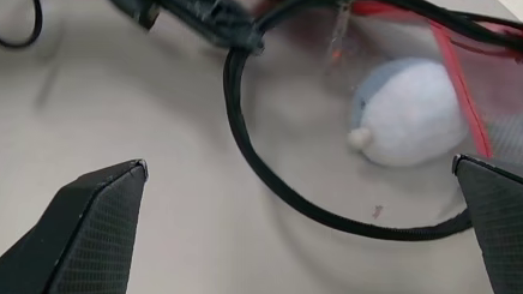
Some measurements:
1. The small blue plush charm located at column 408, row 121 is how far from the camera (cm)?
I'd estimate 30.9 cm.
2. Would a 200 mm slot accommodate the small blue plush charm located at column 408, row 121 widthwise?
Yes
